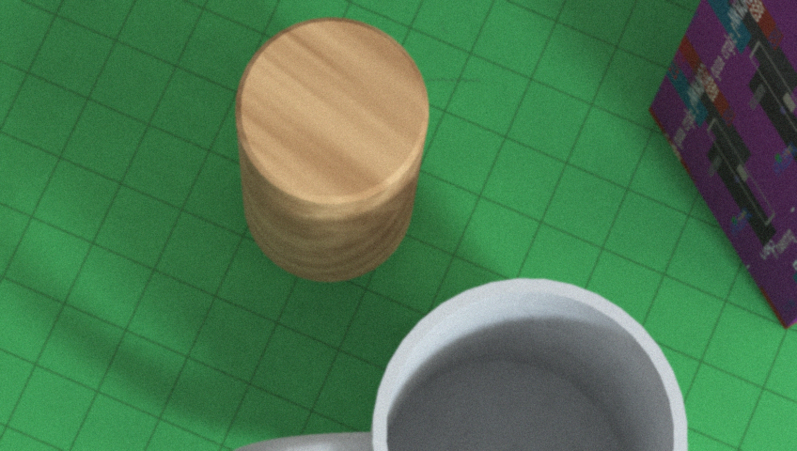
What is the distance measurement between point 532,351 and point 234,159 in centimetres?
9.6

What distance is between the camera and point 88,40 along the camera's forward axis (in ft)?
2.30

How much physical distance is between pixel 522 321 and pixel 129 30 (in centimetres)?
14.4

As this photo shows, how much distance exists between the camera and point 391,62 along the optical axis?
0.61 m

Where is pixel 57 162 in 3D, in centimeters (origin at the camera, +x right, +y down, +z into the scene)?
(-8.9, -1.6, 69.3)

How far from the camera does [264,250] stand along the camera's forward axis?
68.3 centimetres

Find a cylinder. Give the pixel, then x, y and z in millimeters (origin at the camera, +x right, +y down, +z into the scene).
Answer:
[330,147], at (-15, -18, 603)

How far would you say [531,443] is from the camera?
2.220 feet

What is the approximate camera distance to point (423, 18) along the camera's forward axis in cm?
70.5

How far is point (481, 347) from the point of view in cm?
65.7

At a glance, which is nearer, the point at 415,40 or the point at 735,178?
the point at 735,178

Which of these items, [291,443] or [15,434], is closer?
[291,443]

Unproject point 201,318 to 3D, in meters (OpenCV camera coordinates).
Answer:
(-0.051, 0.024, 0.685)

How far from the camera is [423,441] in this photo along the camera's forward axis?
26.60 inches

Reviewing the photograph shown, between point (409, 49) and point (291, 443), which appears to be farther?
point (409, 49)

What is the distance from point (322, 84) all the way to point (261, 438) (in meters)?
0.11

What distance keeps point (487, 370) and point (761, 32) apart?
0.459ft

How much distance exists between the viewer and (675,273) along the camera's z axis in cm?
69.2
